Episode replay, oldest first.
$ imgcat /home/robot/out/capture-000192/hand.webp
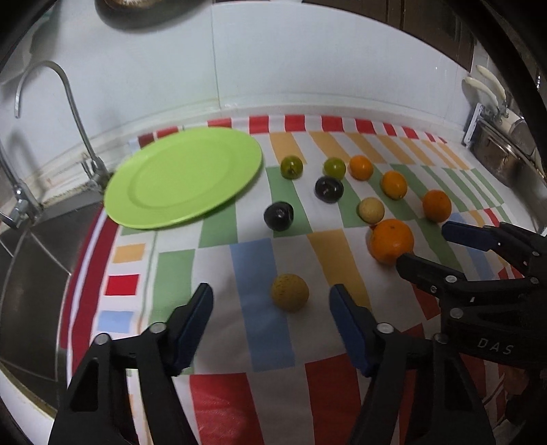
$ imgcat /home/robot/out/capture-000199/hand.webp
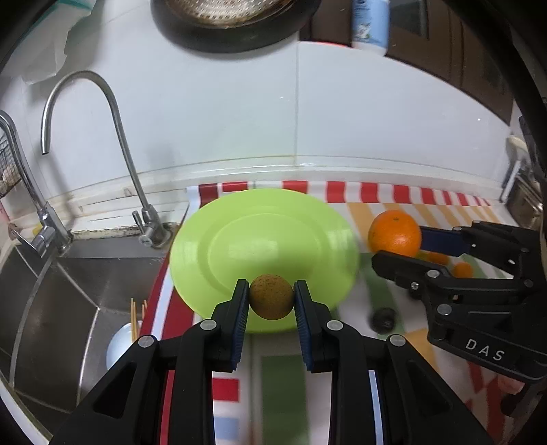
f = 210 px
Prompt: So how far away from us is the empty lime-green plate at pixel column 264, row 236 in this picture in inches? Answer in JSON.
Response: {"value_in": 10.3}

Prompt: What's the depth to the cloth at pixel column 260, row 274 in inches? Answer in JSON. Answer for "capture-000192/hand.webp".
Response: {"value_in": 6.5}

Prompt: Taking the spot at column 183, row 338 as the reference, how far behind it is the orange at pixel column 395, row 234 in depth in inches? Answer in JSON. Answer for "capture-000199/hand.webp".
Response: {"value_in": 2.0}

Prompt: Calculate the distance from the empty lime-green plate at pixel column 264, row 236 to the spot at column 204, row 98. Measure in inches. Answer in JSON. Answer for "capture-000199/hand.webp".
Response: {"value_in": 8.3}

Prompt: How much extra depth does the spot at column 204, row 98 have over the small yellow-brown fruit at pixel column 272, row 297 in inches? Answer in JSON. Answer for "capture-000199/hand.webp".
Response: {"value_in": 5.3}

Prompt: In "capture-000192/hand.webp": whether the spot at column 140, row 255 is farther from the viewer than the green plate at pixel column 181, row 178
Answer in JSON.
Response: {"value": false}

